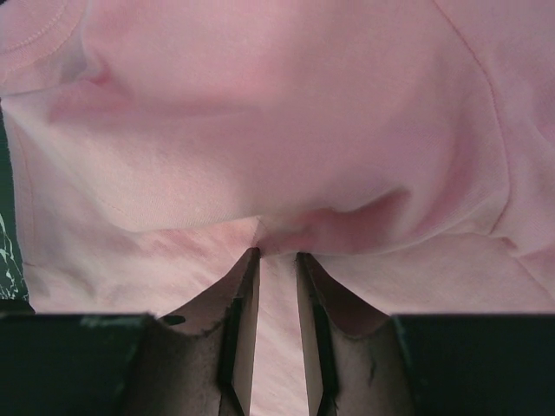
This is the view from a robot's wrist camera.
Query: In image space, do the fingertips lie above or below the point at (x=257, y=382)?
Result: The fingertips appear above the point at (x=257, y=382) in the frame.
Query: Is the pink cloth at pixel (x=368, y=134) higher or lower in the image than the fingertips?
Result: In the image, the pink cloth at pixel (x=368, y=134) appears higher than the fingertips.
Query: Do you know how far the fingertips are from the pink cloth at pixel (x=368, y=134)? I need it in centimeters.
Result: About 6.4 cm from the pink cloth at pixel (x=368, y=134).
